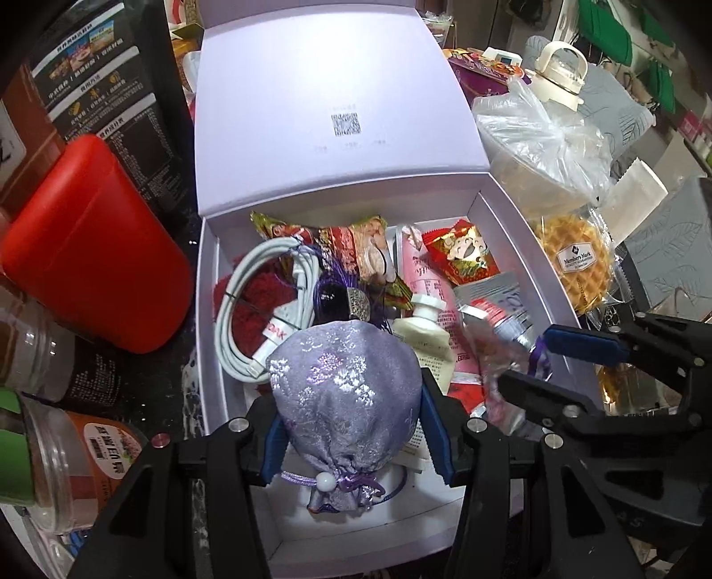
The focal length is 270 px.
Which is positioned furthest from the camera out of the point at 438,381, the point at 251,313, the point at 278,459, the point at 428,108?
the point at 428,108

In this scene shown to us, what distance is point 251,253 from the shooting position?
0.135 m

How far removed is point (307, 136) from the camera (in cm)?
16.1

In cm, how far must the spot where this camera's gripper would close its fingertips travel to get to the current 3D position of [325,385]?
4.9

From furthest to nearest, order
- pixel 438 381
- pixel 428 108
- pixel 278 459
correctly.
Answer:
pixel 428 108, pixel 438 381, pixel 278 459

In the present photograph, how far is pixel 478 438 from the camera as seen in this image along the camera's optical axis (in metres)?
0.068

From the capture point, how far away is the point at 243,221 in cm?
17.1

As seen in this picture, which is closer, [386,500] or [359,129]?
[386,500]

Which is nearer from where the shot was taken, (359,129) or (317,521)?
(317,521)

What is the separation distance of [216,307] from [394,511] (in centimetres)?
16.7

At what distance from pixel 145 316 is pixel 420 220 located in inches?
8.91

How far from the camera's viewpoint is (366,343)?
9.6cm

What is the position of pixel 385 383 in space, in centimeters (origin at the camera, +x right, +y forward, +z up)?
(1.1, 9.0, -2.8)

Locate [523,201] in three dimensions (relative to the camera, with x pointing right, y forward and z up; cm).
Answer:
(13.5, 17.8, 8.0)

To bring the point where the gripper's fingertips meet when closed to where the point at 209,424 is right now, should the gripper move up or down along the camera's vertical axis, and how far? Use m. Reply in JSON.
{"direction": "down", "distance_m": 0.024}

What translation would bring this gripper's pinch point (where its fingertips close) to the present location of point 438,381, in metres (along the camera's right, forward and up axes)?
(0.049, 0.018, -0.011)

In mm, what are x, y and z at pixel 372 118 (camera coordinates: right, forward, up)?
(13, 165, 132)

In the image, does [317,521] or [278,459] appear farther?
[317,521]

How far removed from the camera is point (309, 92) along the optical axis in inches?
6.17

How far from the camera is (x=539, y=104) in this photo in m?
0.167

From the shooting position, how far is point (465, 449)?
0.069 metres

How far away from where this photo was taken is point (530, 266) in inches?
6.65

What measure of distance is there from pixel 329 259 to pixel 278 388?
3.20 inches

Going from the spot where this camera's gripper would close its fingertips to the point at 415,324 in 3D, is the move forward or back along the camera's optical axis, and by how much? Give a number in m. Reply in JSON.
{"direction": "forward", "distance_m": 0.019}

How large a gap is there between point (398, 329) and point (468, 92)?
1.042 ft

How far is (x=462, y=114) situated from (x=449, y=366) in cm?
19.5

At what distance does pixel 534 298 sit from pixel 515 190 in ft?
0.282
